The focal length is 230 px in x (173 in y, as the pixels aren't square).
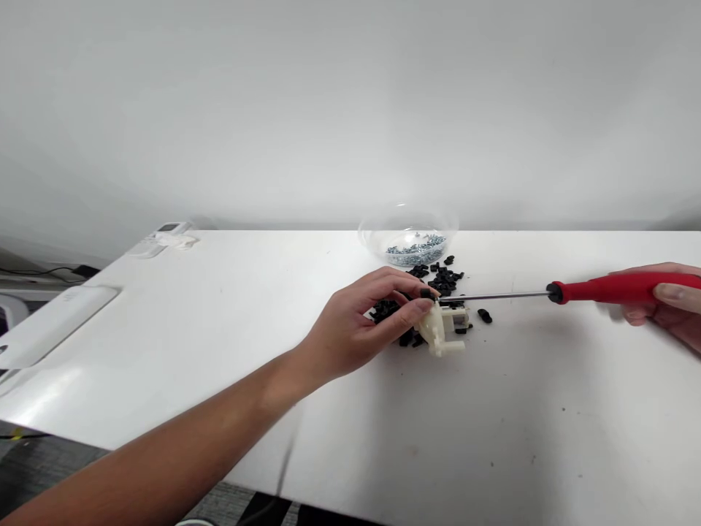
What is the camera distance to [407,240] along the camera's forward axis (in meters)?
0.359

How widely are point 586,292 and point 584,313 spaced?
0.095m

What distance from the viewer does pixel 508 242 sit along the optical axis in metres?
0.290

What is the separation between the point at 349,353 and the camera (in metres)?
0.192

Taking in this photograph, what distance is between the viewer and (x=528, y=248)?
0.271m

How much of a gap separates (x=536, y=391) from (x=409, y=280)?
18.1 cm

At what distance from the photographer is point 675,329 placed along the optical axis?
0.490ft

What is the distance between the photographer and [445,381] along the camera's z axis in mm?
214

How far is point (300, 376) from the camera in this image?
0.205 m

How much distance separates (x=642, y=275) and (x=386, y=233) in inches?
12.66

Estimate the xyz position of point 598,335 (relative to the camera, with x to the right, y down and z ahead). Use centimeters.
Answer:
(25.1, 10.1, 17.7)

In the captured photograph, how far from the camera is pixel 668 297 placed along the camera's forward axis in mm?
113

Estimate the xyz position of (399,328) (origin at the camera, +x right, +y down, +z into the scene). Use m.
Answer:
(0.040, 0.070, 0.184)

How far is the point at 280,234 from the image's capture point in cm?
48.4

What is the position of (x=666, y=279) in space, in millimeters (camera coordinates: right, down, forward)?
(252, 18, 124)

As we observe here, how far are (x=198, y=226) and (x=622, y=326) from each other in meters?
0.882
